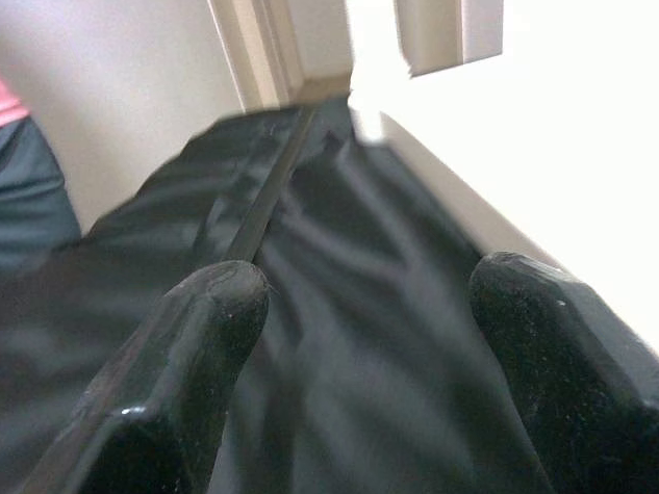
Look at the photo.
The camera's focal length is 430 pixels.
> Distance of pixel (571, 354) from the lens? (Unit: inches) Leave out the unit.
2.5
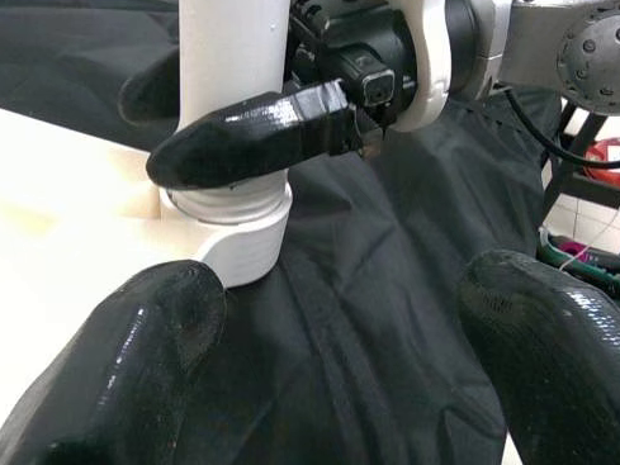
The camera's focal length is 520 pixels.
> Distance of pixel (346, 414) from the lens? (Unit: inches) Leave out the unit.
7.0
